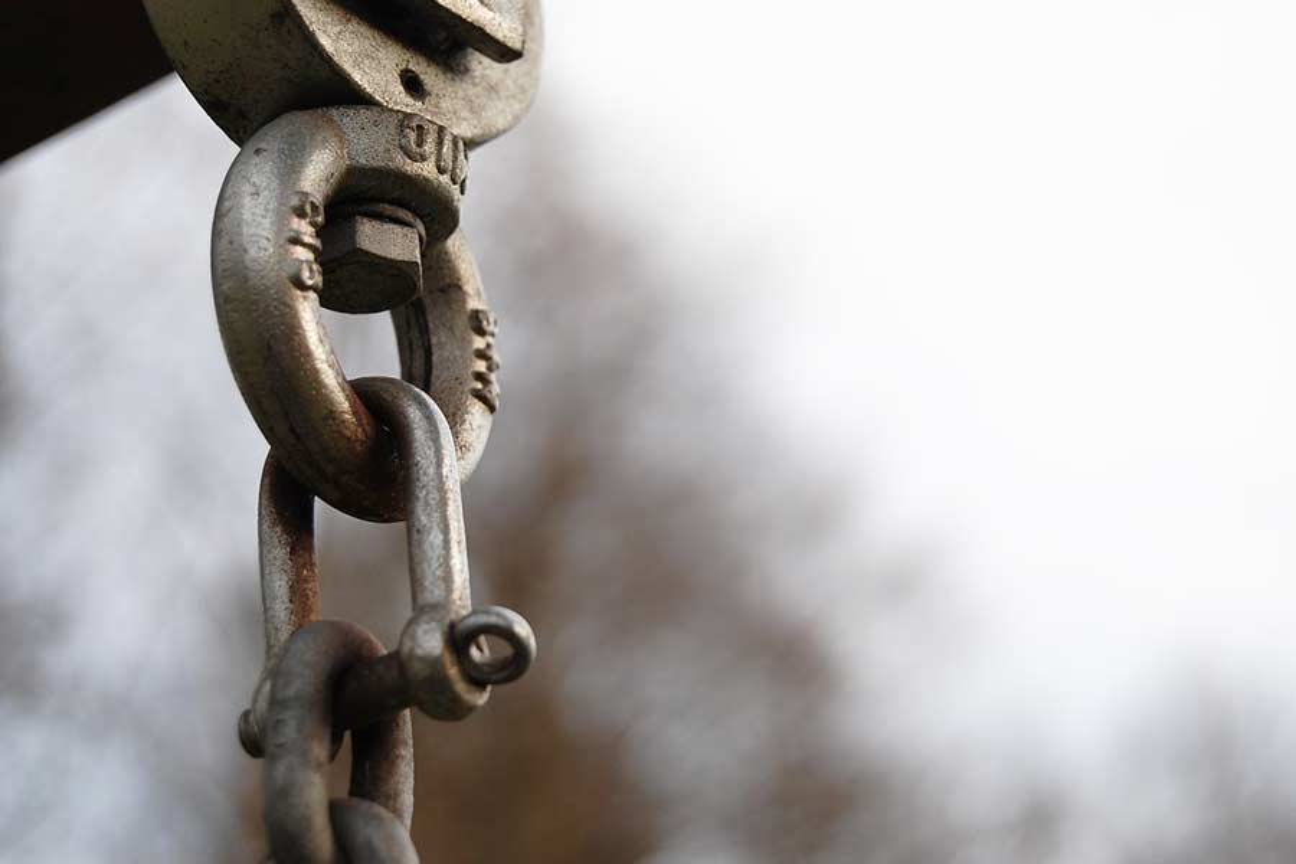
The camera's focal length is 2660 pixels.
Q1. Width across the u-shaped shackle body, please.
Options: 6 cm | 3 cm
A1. 3 cm

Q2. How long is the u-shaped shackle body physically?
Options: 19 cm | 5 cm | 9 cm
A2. 5 cm

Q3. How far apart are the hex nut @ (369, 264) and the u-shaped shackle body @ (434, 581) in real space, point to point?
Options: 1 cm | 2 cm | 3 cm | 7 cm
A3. 7 cm

